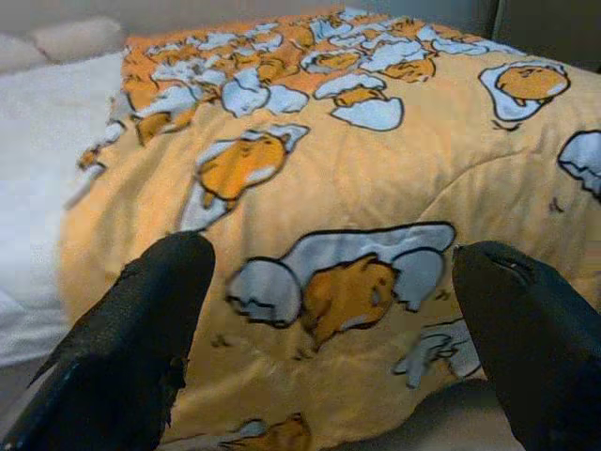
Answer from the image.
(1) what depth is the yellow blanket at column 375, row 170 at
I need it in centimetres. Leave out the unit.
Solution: 49.3
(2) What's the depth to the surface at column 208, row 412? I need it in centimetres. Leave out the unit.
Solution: 51.7
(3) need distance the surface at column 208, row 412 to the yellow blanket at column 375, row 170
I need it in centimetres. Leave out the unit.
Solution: 39.1
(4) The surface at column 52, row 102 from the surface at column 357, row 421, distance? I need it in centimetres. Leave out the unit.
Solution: 95.5
